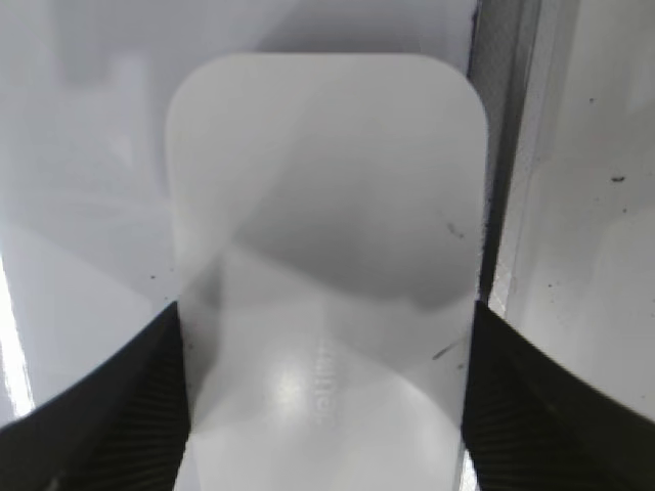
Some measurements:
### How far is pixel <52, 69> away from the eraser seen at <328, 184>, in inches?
3.0 in

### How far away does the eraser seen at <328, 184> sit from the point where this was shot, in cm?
9.6 cm

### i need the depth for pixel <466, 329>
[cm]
10.4 cm

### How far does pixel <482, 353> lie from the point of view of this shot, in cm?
9.8 cm

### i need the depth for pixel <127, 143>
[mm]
126 mm

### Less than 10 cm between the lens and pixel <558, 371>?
yes

